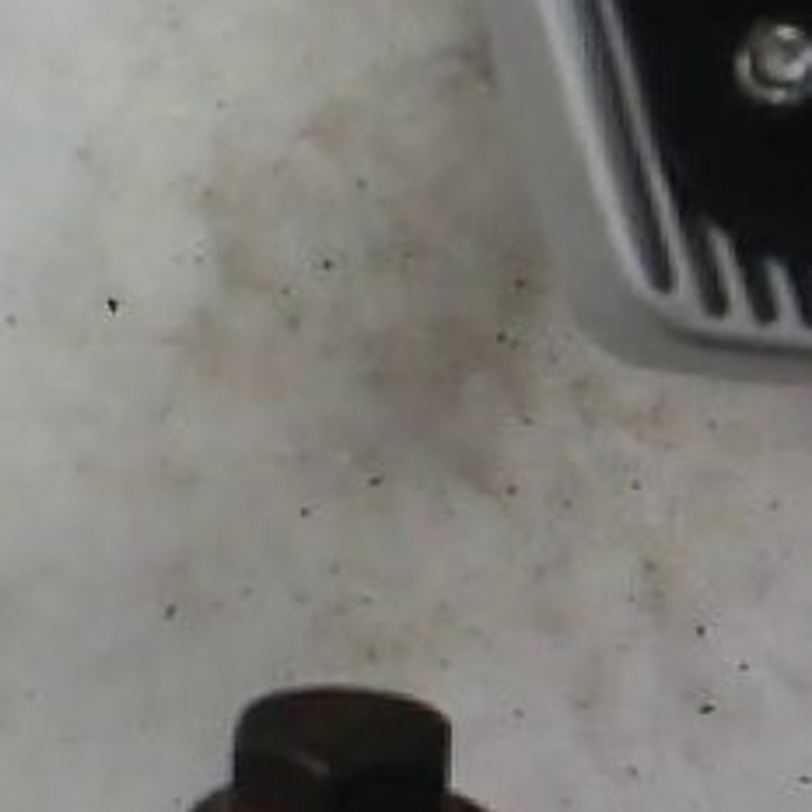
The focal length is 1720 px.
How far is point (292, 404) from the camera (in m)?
0.257
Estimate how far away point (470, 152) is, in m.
0.265
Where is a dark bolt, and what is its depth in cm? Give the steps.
Pixel: (337, 771)
Opposite edges: (232, 777), (446, 777)
Apparent span = 446 - 232 = 214 px
Real span: about 1.3 cm
Depth = focal length * real span / apparent span = 1720 * 1.3 / 214 = 10.4 cm
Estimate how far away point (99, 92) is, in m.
0.264
